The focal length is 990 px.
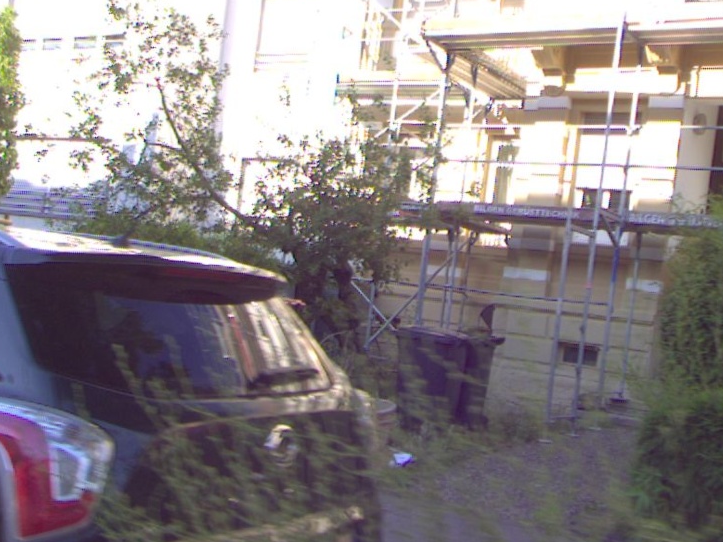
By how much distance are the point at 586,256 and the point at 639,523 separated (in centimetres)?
711

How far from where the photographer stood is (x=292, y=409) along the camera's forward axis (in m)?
2.85

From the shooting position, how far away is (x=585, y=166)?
523 inches

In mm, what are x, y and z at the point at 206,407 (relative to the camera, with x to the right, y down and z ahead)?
(-391, 336, 2517)

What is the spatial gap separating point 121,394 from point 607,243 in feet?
37.2

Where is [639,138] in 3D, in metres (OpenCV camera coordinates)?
(3.66, -1.65, 12.88)

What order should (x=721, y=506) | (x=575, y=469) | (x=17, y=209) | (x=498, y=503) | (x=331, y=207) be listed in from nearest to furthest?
(x=721, y=506)
(x=498, y=503)
(x=575, y=469)
(x=331, y=207)
(x=17, y=209)

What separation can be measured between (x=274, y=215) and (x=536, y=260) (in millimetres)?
4335

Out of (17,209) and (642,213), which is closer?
(642,213)

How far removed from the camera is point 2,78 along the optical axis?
51.4 feet

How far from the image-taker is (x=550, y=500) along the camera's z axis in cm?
764

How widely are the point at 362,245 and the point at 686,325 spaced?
3984 millimetres

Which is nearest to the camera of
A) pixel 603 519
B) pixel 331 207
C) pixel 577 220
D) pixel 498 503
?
pixel 603 519

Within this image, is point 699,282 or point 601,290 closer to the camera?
point 699,282

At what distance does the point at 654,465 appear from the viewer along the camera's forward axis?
20.5ft

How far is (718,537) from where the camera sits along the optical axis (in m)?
6.09

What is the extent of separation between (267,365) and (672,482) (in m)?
4.16

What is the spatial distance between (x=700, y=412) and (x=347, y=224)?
454 centimetres

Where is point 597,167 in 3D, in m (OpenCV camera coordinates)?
(3.19, -1.32, 13.22)

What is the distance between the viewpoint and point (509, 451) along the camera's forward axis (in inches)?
374

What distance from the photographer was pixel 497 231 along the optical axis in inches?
571

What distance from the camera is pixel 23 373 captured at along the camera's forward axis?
2479 mm

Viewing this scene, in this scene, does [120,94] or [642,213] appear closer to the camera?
[120,94]
